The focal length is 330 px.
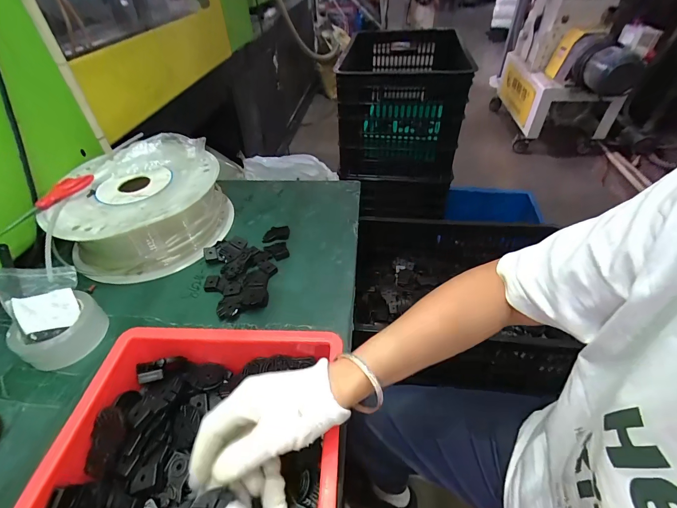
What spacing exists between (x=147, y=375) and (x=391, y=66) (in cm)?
120.6

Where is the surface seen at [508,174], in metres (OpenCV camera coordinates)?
(0.917, -0.428, 1.827)

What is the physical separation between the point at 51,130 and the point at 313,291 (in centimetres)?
62.6

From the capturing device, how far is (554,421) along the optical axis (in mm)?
346

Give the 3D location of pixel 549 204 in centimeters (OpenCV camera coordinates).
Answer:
(107.0, -25.4, 172.5)

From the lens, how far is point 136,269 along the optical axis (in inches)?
22.48

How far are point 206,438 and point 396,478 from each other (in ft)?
2.548

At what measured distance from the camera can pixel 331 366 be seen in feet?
0.912

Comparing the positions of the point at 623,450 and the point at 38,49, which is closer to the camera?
the point at 623,450

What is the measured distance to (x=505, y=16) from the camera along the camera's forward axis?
214.1 centimetres

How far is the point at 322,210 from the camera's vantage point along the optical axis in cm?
69.0

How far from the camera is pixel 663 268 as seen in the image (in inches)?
9.37

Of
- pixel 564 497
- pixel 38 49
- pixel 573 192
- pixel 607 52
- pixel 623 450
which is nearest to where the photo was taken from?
pixel 623 450

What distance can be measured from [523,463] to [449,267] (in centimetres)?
51.6

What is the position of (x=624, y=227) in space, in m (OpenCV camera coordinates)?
(0.225, -0.021, 0.270)

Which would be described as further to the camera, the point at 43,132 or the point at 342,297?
the point at 43,132

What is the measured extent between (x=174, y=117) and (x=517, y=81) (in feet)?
5.900

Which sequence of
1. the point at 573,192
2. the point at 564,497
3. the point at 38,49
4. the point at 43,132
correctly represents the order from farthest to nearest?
the point at 573,192
the point at 43,132
the point at 38,49
the point at 564,497

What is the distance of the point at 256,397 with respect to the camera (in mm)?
268

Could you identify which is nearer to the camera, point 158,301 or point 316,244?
point 158,301

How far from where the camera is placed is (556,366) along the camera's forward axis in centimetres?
66.0

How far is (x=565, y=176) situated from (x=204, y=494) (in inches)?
80.31

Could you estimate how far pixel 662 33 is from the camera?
4.464ft
